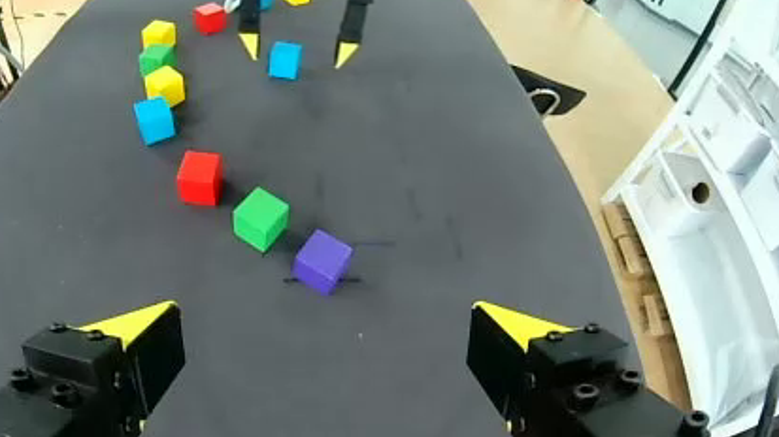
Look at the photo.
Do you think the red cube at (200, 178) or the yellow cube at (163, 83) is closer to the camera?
the red cube

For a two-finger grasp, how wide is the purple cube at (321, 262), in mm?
~32 mm

